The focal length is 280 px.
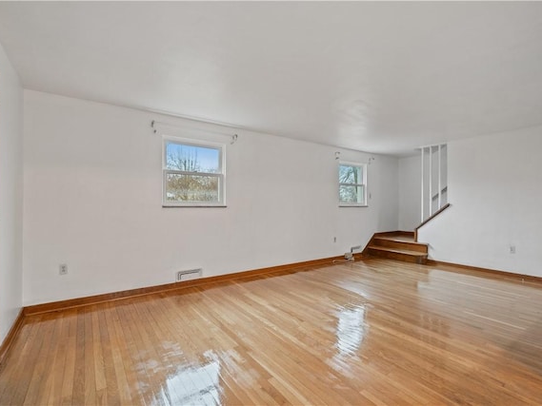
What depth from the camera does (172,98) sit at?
316 centimetres

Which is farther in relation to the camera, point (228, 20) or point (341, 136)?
point (341, 136)

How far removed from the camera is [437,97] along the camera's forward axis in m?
3.15

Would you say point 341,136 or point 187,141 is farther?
point 341,136

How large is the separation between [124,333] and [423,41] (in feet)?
11.2

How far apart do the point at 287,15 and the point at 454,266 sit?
5384 millimetres

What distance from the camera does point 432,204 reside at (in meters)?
6.39

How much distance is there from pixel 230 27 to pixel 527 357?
3.26 meters

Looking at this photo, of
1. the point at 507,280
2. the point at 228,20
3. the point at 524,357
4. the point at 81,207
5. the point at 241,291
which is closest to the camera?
the point at 228,20

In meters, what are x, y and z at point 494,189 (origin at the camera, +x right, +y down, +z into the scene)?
(3.82, -0.23, 4.83)

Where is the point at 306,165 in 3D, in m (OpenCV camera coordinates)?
(0.67, -0.71, 5.38)

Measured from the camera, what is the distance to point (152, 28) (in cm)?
189

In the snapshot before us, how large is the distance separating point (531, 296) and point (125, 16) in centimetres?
526

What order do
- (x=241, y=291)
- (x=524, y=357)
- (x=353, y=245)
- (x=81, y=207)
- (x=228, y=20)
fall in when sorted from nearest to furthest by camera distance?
(x=228, y=20), (x=524, y=357), (x=81, y=207), (x=241, y=291), (x=353, y=245)

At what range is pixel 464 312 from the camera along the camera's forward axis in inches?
122

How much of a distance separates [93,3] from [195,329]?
101 inches

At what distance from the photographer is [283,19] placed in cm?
180

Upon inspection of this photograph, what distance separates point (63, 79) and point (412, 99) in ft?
12.0

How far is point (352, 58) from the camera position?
2288 millimetres

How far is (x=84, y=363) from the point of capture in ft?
6.61

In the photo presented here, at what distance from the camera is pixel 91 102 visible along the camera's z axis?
325 cm

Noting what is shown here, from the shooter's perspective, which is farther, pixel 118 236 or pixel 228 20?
pixel 118 236

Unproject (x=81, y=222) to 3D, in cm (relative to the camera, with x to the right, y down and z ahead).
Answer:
(-217, 23, 317)
